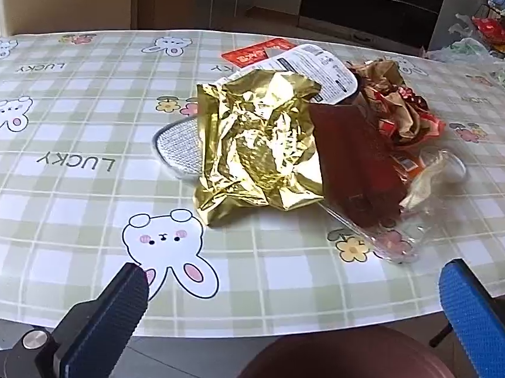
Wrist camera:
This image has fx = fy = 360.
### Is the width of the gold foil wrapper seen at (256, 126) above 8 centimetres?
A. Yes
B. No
A

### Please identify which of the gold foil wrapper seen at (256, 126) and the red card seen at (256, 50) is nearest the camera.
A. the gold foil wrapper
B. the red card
A

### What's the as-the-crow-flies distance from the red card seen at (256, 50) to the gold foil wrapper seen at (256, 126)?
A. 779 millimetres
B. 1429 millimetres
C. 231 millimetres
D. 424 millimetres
C

